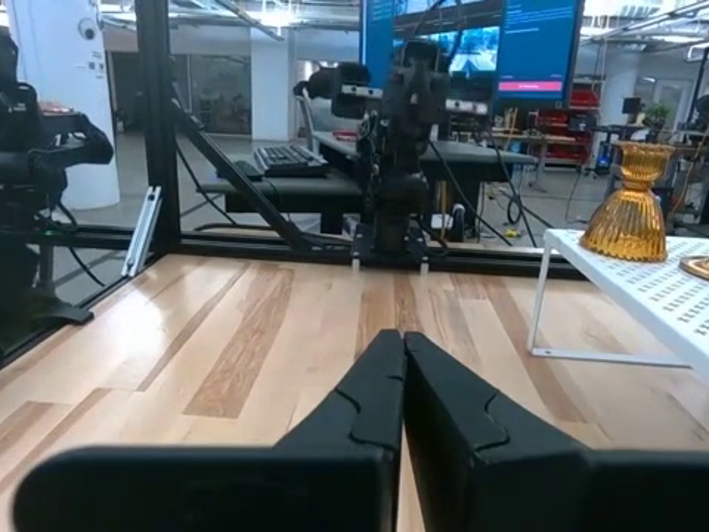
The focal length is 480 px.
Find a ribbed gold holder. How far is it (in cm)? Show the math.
Pixel: (624, 235)
Endpoints: (622, 258), (629, 142)
Size in the image = √((629 - 622)² + (258 - 142)²) = 116 px
True size ≈ 9.6 cm
Depth = focal length × true size / size in the image = 480 × 9.6 / 116 = 39.7 cm
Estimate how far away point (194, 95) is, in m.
3.981
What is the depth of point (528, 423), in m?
0.064
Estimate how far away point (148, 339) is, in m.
0.495
